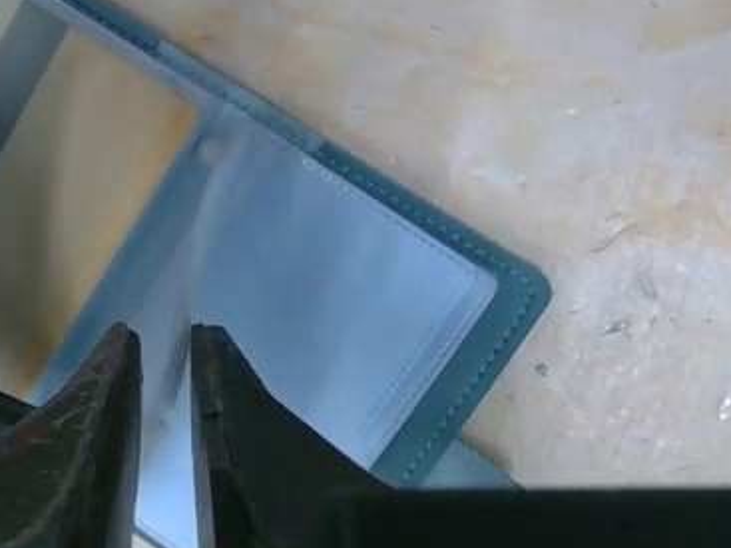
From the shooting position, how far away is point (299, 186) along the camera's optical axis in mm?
185

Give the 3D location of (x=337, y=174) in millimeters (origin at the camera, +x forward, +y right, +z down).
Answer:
(186, -6, -21)

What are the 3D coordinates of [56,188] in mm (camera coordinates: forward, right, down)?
(191, -72, -20)

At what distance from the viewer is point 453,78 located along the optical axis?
0.615 ft

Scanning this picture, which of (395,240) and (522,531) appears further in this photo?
(395,240)

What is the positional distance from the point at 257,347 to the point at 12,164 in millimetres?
72

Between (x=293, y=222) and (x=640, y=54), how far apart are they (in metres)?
0.078

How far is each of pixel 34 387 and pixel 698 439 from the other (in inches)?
5.76

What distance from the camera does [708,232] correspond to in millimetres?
190

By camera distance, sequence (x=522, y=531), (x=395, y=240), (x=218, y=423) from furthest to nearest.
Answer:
(x=395, y=240) → (x=218, y=423) → (x=522, y=531)

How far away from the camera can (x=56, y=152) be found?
0.190m

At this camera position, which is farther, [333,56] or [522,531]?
[333,56]

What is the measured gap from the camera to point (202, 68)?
18.8cm

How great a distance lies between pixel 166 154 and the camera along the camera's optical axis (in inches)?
7.36

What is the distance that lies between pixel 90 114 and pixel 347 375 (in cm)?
8.2

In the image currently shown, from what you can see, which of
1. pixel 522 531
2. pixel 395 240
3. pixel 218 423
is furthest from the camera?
pixel 395 240

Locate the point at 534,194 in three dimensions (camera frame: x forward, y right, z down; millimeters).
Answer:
(191, 34, -17)

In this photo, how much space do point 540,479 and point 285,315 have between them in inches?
2.60

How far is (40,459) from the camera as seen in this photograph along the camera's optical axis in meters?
0.083

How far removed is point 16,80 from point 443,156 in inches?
3.90

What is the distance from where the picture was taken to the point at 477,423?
20.0 cm

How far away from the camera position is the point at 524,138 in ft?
0.620

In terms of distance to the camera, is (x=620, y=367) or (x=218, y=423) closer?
(x=218, y=423)
